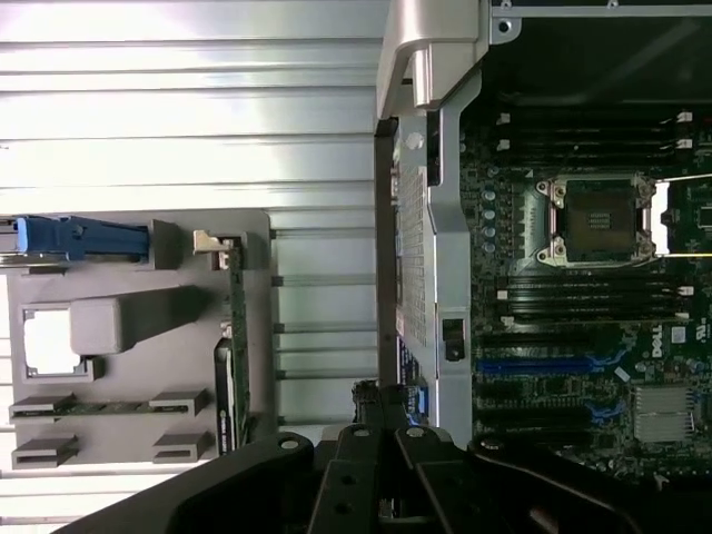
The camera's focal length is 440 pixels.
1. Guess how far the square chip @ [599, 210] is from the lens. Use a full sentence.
The square chip @ [599, 210] lies at roughly 35.0 cm from the camera.
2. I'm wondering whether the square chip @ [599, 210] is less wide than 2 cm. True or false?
false
